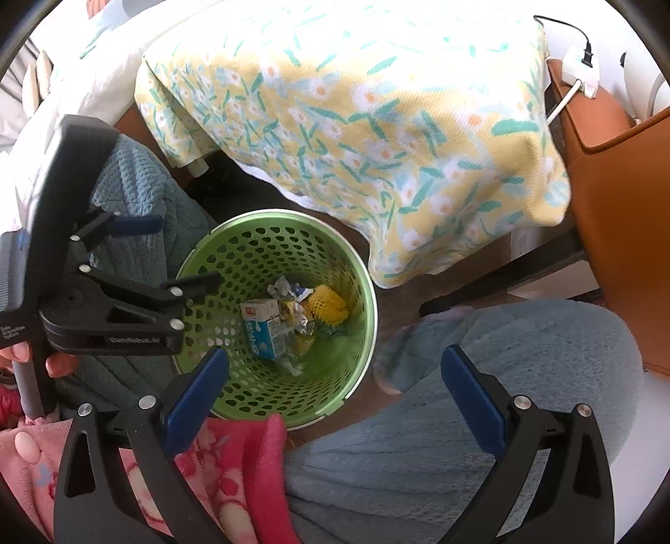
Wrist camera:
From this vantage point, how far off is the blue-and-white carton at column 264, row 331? 44.3 centimetres
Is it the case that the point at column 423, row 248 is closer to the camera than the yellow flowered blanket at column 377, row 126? nope
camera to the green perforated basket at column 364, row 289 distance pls 27.6 centimetres
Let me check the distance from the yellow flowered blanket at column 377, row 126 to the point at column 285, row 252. 30.1 centimetres
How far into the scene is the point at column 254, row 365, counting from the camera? 45.0 centimetres
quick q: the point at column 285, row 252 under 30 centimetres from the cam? nope
